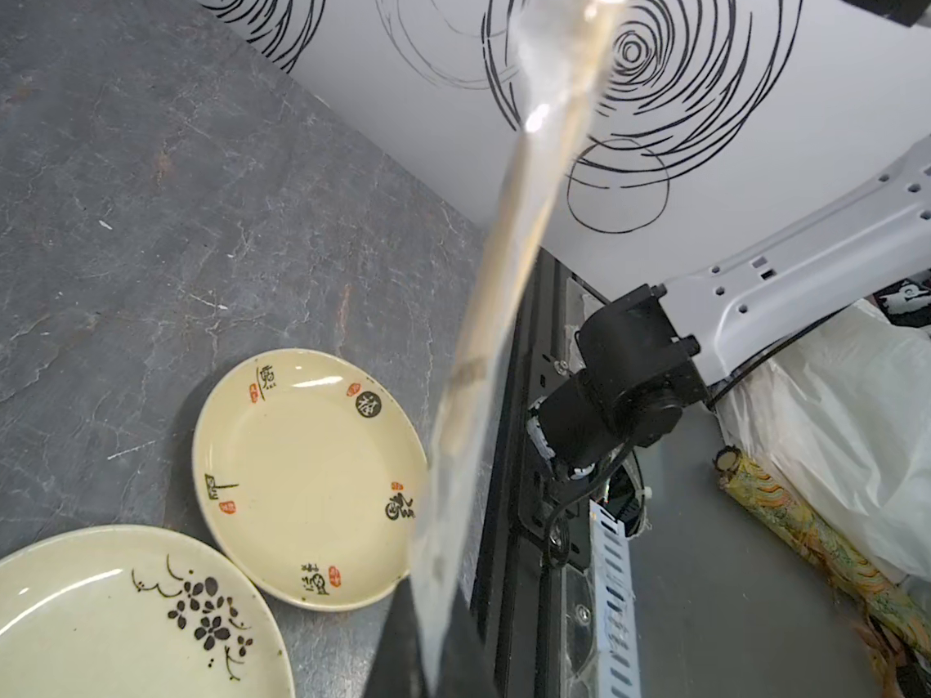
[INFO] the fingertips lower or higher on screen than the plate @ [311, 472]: Lower.
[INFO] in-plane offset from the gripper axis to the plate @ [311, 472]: Left 67 millimetres; down 155 millimetres.
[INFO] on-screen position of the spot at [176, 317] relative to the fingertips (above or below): Above.
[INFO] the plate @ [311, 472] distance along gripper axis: 185 millimetres.
